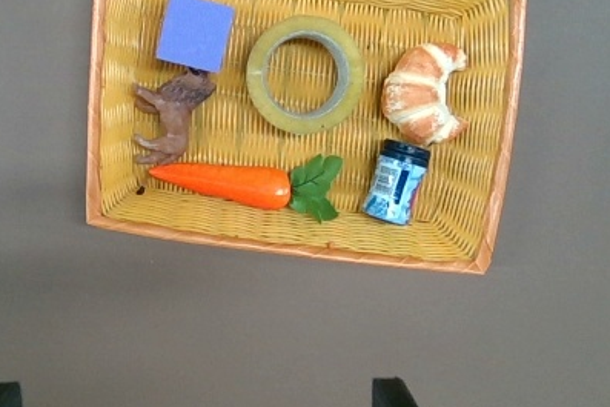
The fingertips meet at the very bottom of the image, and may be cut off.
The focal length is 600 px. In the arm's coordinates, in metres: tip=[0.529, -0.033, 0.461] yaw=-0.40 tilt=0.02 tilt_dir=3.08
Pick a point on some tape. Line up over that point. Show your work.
Tape: pixel (321, 31)
Where the gripper would land: (233, 178)
Offset right in the image ≈ 0.085 m
Offset up in the image ≈ 0.141 m
Image right, in the arm's axes = (cos(yaw), sin(yaw)) = (cos(-0.40), sin(-0.40)) = (0.921, -0.389)
Image up, in the arm's axes = (-sin(yaw), cos(yaw)) = (0.389, 0.921)
Move = offset right × image right + offset up × image up = 0.085 × (0.921, -0.389) + 0.141 × (0.389, 0.921) = (0.133, 0.097) m
Goal = tip + move = (0.529, -0.033) + (0.133, 0.097) = (0.662, 0.064) m
Distance to move = √(0.133² + 0.097²) = 0.165 m
Lined up before the move (within 0.02 m)? 0.165 ≥ 0.02, so no
